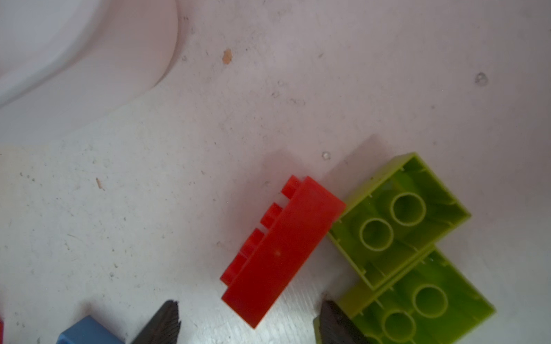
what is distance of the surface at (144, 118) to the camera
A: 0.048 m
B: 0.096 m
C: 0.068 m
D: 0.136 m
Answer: D
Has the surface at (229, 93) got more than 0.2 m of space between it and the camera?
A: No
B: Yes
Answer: A
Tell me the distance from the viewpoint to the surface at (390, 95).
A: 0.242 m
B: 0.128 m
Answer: B
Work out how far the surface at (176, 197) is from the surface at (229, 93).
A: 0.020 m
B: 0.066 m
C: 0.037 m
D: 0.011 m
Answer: B
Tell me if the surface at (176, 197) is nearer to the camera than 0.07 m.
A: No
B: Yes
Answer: A
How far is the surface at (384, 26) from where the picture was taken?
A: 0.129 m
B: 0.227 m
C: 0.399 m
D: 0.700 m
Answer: A
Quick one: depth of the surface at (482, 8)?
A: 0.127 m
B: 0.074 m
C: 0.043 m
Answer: A
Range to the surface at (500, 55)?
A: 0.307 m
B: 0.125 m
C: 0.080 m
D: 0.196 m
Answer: B
